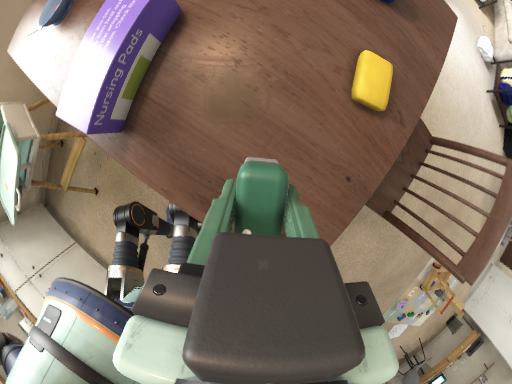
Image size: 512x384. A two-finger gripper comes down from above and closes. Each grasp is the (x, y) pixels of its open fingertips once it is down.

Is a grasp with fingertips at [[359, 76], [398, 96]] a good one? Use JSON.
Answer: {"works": false, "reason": "finger_hits_object"}

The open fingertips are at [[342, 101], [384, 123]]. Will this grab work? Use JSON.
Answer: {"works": false, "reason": "slips"}

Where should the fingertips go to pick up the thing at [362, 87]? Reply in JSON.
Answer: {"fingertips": [[343, 84], [384, 113]]}

